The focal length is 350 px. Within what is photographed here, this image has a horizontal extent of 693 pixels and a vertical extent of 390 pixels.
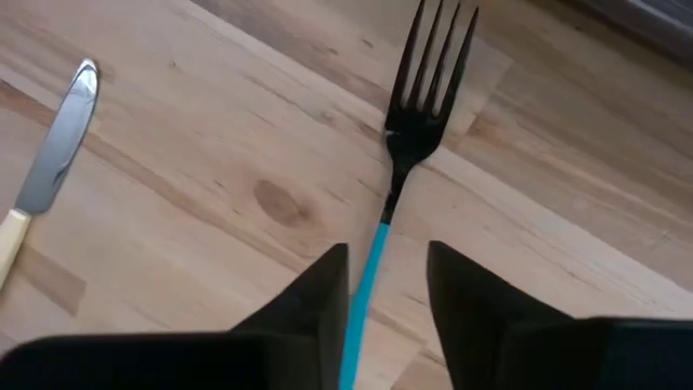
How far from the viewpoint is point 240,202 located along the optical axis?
0.599ft

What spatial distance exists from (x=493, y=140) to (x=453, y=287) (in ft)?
0.302

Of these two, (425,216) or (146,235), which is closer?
(425,216)

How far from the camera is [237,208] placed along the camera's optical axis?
0.184 meters

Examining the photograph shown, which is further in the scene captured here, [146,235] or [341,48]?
[146,235]

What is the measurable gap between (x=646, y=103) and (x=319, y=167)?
136mm

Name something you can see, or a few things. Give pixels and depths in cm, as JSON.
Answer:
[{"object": "fork", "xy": [417, 119], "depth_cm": 15.3}]

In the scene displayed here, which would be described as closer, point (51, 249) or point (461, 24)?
point (461, 24)

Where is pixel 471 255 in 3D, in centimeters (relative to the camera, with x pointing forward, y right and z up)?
(16.5, 5.6, -2.7)

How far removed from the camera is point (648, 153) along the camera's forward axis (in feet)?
0.457

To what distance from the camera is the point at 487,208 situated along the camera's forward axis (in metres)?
0.158

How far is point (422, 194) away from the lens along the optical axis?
0.162 metres

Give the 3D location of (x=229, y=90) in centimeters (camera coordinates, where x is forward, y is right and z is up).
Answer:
(16.8, -5.9, 5.1)

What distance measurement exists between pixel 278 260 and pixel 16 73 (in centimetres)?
17.7

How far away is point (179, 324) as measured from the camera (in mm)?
213

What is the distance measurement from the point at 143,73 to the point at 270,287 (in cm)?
12.9

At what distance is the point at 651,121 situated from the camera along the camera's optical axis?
0.136 metres

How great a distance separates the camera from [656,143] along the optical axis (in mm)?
138
